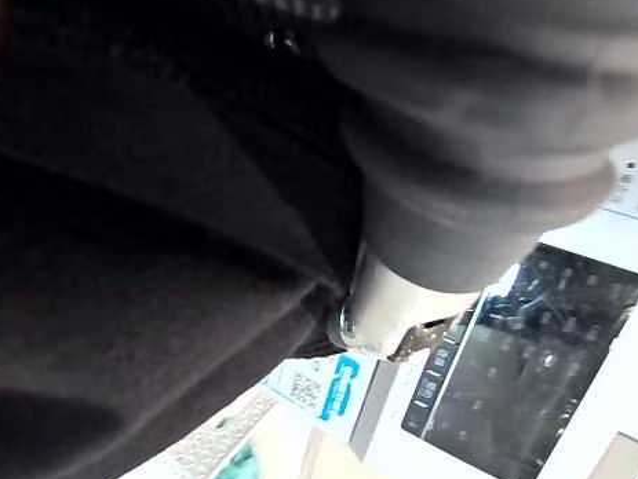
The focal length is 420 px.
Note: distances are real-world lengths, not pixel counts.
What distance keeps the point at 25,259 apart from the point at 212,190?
0.102 feet

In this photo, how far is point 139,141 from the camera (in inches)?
2.63

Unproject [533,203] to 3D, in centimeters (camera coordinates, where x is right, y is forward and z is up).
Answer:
(3.3, 6.7, 0.6)

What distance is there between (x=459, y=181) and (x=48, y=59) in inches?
2.54

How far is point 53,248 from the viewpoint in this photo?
62mm

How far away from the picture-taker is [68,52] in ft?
0.20

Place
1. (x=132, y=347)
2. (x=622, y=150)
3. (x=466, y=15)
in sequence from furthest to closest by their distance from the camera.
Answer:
(x=622, y=150), (x=132, y=347), (x=466, y=15)

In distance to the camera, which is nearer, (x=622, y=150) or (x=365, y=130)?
(x=365, y=130)

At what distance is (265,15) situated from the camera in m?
0.07

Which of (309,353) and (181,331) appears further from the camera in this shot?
(309,353)

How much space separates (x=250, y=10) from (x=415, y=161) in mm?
35

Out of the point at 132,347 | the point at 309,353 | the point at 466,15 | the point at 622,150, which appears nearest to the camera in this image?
the point at 466,15

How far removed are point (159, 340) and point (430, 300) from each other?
50 mm

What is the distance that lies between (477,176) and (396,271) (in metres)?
0.02

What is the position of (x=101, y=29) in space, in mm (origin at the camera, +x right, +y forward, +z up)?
(-34, 62, 32)

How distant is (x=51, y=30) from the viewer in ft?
0.20

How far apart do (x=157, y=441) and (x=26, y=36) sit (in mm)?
81

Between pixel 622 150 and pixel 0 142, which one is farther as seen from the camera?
pixel 622 150

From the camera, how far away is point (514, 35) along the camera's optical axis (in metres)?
0.05

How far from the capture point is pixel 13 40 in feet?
0.19

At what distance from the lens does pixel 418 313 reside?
80 millimetres

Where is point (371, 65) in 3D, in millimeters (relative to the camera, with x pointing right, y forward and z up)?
(7, 60, 25)

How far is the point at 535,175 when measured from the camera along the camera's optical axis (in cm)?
6.4
